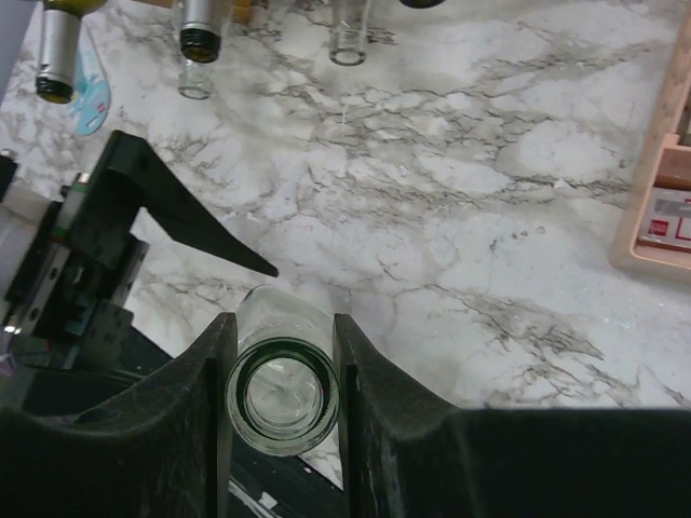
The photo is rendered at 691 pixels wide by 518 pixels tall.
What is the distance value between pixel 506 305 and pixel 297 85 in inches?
11.12

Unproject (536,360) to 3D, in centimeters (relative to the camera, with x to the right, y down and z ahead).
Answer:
(14.3, 7.7, 36.5)

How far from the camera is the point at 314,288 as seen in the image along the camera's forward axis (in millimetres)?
437

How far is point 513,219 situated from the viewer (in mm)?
378

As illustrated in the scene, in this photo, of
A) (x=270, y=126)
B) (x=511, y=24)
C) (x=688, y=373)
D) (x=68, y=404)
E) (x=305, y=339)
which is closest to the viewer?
(x=305, y=339)

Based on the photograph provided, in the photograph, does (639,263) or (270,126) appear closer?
(639,263)

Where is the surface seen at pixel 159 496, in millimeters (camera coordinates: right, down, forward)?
(-27, 34, 65)

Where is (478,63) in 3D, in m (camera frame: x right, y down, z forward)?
(0.109, -0.162, 0.397)

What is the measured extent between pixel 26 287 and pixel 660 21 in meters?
0.438

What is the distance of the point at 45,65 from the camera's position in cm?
35.6

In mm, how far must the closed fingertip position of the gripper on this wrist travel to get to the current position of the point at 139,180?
126

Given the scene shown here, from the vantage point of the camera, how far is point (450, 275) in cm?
39.2

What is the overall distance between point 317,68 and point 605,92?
0.802 ft

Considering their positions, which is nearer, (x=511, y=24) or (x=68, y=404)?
(x=68, y=404)

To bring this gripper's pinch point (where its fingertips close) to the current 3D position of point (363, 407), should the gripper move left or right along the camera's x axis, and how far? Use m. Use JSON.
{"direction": "right", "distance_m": 0.021}

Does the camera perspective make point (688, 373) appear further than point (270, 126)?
No

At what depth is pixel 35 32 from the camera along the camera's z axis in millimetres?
626

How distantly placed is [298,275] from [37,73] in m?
0.277

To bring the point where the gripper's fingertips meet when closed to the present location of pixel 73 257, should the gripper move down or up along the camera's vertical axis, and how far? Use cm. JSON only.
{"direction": "up", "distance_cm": 2.1}

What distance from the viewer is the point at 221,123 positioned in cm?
49.1

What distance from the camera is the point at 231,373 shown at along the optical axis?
4.81 inches

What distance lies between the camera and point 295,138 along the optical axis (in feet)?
1.497

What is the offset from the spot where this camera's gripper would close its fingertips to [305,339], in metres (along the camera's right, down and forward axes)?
(0.006, 0.004, -0.013)

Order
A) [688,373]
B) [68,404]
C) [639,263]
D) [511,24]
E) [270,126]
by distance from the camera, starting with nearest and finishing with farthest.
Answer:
1. [68,404]
2. [639,263]
3. [688,373]
4. [511,24]
5. [270,126]

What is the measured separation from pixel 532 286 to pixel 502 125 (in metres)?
0.130

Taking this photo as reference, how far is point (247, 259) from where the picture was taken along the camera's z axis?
284 mm

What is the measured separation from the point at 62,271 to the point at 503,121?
0.334 m
